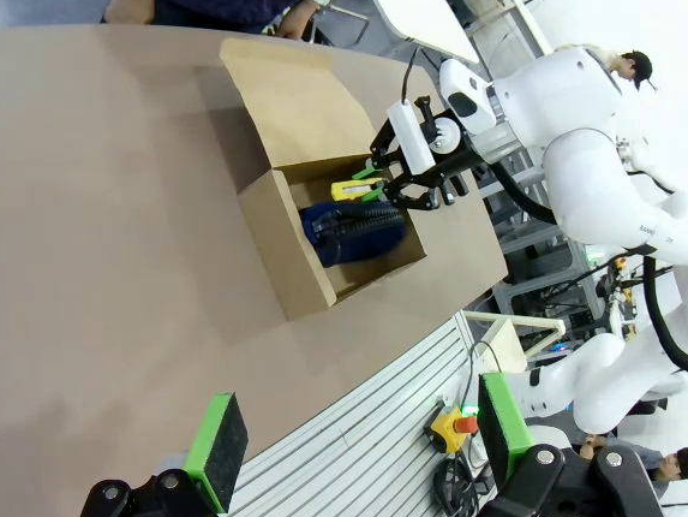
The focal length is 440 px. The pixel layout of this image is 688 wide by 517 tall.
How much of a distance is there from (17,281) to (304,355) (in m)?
0.37

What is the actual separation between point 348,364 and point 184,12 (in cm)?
67.0

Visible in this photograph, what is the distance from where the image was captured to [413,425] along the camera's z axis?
2.861 feet

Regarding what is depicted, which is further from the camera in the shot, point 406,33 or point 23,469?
point 406,33

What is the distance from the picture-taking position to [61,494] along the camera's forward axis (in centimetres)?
31.1

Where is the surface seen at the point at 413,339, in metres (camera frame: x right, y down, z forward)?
(0.120, 0.140, 0.737)

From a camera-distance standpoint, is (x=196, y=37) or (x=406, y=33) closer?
(x=196, y=37)

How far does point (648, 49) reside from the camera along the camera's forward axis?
8.737 ft

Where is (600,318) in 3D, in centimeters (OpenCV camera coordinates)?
(150.7, 34.2, 223.4)

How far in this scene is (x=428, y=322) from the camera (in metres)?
0.78

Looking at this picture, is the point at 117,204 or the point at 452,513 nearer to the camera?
the point at 117,204

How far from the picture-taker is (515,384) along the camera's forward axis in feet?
3.00

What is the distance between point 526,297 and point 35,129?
278.8 centimetres

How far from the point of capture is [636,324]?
2216 millimetres

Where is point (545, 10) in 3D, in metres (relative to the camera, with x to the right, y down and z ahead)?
(1.782, -2.228, 3.155)

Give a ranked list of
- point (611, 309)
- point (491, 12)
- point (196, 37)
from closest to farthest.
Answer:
point (196, 37) → point (611, 309) → point (491, 12)

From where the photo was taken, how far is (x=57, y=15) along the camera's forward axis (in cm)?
118.7

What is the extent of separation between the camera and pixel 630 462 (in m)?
0.09

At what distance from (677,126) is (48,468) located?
396.9 centimetres

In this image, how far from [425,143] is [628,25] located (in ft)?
12.13

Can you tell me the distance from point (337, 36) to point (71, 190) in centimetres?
225.1

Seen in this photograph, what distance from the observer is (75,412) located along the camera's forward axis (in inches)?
13.81

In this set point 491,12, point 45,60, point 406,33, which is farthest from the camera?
point 491,12
